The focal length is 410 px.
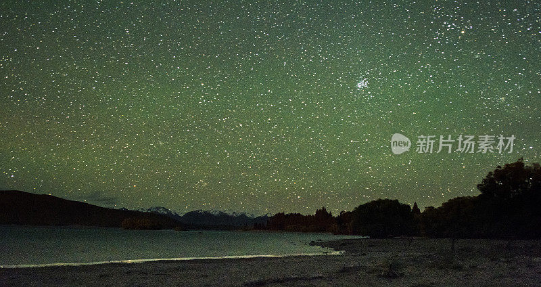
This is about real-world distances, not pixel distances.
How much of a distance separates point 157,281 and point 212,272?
186 inches

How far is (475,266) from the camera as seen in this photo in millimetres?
21609

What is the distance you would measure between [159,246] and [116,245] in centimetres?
929

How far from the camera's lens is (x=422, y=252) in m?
40.6

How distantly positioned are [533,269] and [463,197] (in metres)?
52.0

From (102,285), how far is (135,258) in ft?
89.2

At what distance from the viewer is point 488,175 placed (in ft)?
133

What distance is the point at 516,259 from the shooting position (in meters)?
25.5

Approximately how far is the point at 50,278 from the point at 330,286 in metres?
14.6

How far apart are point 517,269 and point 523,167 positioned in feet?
77.3

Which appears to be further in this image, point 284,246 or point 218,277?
point 284,246

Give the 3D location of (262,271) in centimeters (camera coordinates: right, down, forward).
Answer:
(-49, 738, 2402)

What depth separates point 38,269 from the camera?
26.3 metres

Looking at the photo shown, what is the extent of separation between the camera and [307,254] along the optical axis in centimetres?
4394

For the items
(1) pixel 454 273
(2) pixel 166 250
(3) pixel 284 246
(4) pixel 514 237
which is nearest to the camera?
(1) pixel 454 273

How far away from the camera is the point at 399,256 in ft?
117

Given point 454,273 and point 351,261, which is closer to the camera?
point 454,273

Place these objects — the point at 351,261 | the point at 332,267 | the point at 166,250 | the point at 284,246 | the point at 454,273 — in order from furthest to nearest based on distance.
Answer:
1. the point at 284,246
2. the point at 166,250
3. the point at 351,261
4. the point at 332,267
5. the point at 454,273

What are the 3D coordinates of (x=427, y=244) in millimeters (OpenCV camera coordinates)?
(22243, 14268, 58938)

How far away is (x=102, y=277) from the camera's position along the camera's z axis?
70.6 feet

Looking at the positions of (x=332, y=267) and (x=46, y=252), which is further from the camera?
(x=46, y=252)

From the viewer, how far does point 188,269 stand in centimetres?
2664

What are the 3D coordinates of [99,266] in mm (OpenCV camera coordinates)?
(-12404, 8881, 30016)
